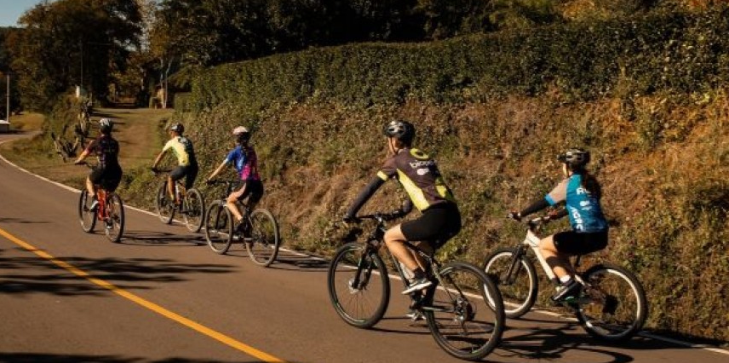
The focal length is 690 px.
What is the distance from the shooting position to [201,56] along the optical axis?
1199 inches

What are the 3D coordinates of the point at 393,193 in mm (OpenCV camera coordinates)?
(570, 240, 13467)

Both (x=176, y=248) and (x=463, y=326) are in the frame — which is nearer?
(x=463, y=326)

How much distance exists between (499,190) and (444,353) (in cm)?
596

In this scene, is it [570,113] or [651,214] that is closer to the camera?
[651,214]

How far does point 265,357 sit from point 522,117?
9511mm

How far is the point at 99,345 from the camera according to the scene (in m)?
6.07

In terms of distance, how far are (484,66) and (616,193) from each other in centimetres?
548

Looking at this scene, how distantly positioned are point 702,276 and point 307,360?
4.88 meters

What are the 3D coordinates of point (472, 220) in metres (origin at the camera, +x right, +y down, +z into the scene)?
(1.78, 0.64, 11.46)

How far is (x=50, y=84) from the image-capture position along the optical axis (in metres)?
75.0

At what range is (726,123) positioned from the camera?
10.8 metres

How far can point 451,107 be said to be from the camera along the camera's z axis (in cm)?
1573

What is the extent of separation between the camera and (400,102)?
17022mm

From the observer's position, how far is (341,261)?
7.43 metres

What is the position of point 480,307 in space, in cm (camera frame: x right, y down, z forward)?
(133, 144, 797)

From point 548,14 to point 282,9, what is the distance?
11.0 m

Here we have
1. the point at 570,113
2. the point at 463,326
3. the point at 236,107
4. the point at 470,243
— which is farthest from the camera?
the point at 236,107

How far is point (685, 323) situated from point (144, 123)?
42.8m

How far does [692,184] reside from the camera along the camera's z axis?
31.3 ft

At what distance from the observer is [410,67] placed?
1689 centimetres

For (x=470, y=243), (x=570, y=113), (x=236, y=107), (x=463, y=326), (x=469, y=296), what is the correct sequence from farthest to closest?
1. (x=236, y=107)
2. (x=570, y=113)
3. (x=470, y=243)
4. (x=469, y=296)
5. (x=463, y=326)

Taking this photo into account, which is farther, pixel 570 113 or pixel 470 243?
pixel 570 113
